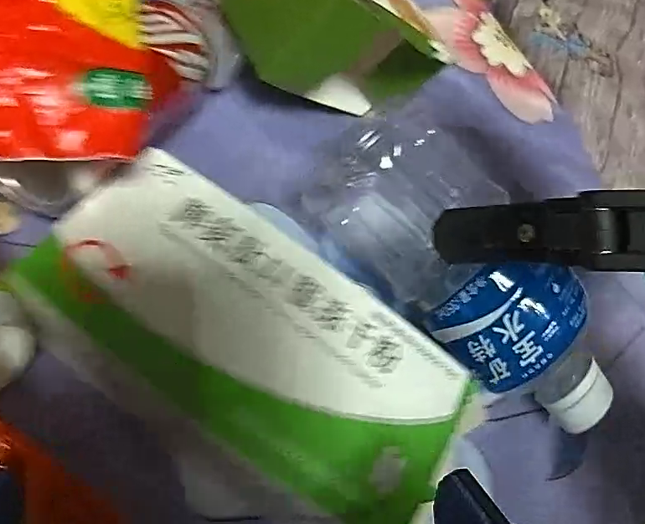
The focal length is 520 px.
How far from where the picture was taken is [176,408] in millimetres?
134

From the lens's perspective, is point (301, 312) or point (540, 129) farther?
point (540, 129)

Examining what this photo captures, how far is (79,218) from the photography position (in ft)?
0.49

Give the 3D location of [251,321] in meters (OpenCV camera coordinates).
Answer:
(-0.022, 0.018, 0.156)

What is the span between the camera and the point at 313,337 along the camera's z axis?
6.40 inches

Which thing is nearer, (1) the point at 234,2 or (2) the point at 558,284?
(2) the point at 558,284

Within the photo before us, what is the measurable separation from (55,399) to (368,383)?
0.10 metres

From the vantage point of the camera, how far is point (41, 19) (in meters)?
0.13

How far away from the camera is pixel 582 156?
37.0 cm

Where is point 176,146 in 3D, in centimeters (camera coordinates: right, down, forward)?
(-6.4, -5.4, 22.4)

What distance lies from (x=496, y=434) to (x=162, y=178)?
0.575ft

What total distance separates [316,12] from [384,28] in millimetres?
31

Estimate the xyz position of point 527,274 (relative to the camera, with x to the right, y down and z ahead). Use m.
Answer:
(0.074, 0.003, 0.177)

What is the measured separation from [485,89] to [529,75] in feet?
0.22

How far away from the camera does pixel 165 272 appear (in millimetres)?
152

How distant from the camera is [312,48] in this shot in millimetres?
214

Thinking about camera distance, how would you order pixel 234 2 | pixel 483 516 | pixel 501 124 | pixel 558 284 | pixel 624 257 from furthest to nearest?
1. pixel 501 124
2. pixel 234 2
3. pixel 558 284
4. pixel 624 257
5. pixel 483 516

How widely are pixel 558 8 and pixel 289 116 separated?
0.57 metres

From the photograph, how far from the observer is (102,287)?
5.54 inches

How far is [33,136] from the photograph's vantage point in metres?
0.12

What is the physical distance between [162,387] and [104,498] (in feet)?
0.15

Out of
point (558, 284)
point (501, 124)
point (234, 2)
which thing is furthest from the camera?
point (501, 124)

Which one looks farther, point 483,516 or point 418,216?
point 418,216
